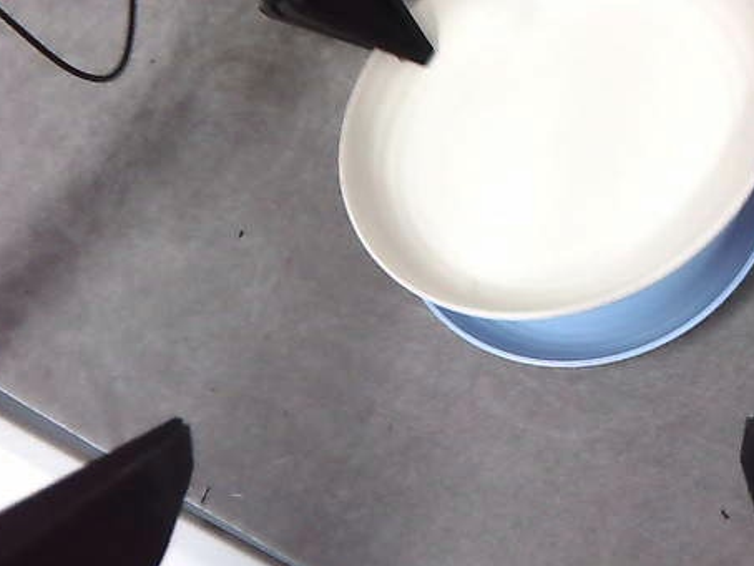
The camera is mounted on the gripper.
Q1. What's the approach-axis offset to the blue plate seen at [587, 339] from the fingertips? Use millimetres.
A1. 223 millimetres

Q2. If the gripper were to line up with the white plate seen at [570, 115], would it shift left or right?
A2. right

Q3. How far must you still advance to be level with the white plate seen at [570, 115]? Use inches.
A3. 10.5 inches

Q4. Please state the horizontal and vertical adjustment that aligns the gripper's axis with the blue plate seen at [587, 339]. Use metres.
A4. 0.058 metres right, then 0.096 metres down

